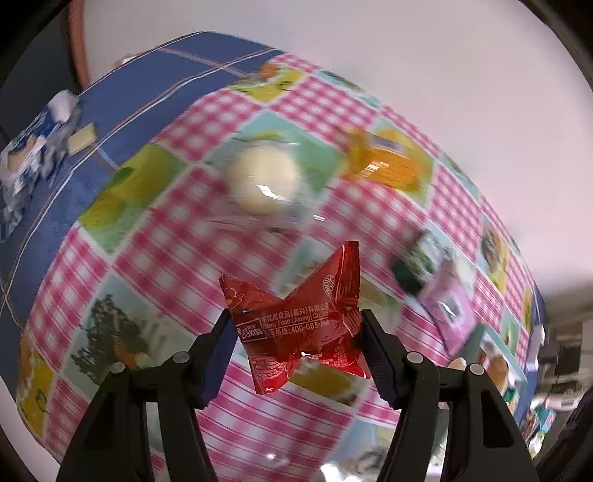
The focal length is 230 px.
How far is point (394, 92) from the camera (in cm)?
28.4
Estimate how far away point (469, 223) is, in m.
0.29
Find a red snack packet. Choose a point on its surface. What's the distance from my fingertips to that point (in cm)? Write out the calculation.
Where the fingertips would meet: pixel (295, 313), depth ~ 13.1 cm
Red snack packet: pixel (300, 333), depth ~ 9.8 cm
Ahead = object depth - fingertip depth = 9.8 - 13.1 = -3.3 cm
Right of the fingertips ~ 0.2 cm
Down from the fingertips ~ 0.1 cm
Distance = sqrt(ahead**2 + right**2 + down**2) = sqrt((-3.3)**2 + 0.2**2 + 0.1**2) = 3.3 cm
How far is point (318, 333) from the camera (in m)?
0.10
